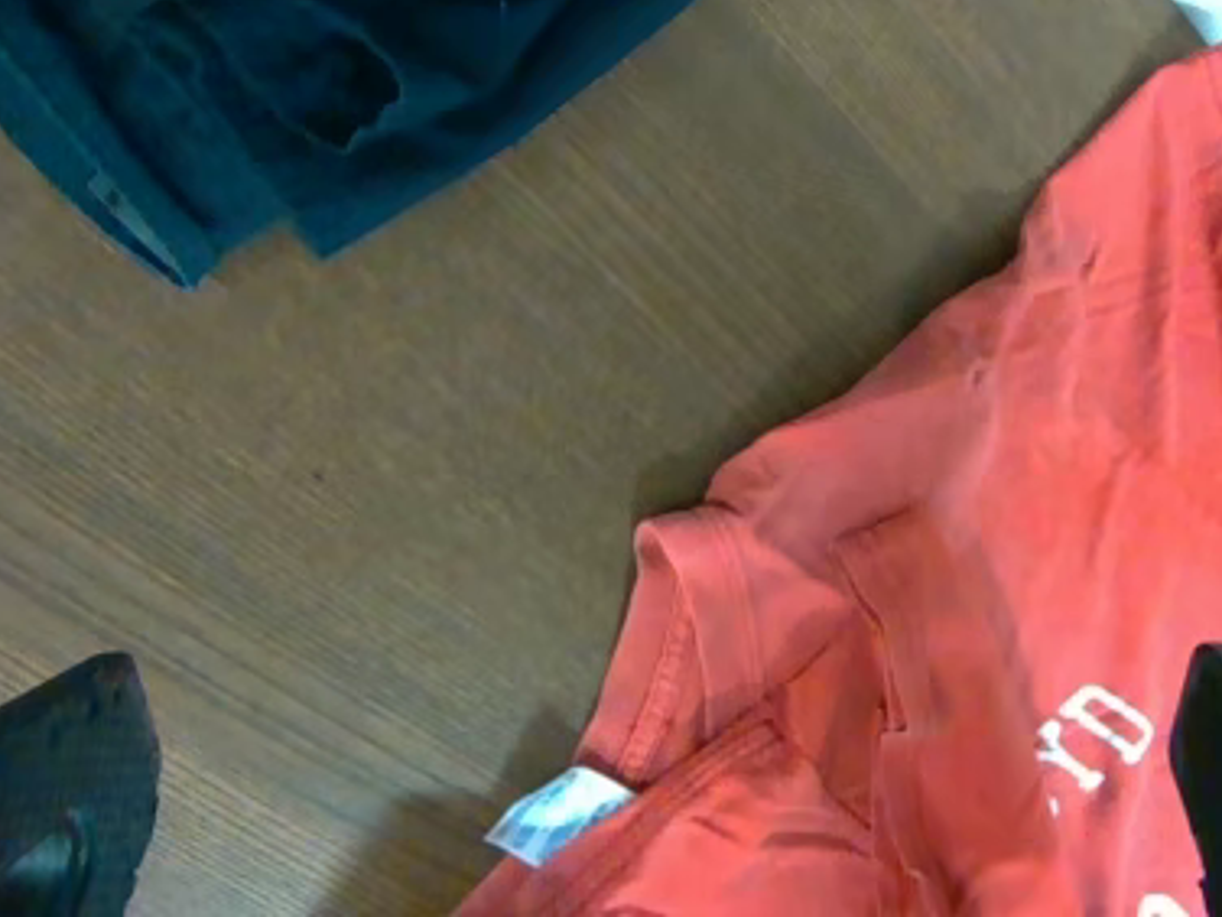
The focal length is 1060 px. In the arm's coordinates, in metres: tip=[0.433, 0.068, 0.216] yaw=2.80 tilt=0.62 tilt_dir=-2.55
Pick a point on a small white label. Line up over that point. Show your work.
Small white label: pixel (550, 817)
Where the gripper would land: (358, 472)
Offset right in the picture ≈ 0.056 m
Offset up in the picture ≈ -0.105 m
Picture right, in the arm's axes = (cos(yaw), sin(yaw)) = (cos(2.80), sin(2.80)) = (-0.942, 0.335)
Picture up, in the arm's axes = (-sin(yaw), cos(yaw)) = (-0.335, -0.942)
Move = offset right · picture right + offset up · picture up = 0.056 · (-0.942, 0.335) + (-0.105) · (-0.335, -0.942) = (-0.018, 0.118) m
Goal = tip + move = (0.433, 0.068) + (-0.018, 0.118) = (0.415, 0.186) m
Distance to move = √((-0.018)² + 0.118²) = 0.119 m
Lined up to begin with (within 0.02 m)? 0.119 ≥ 0.02, so no
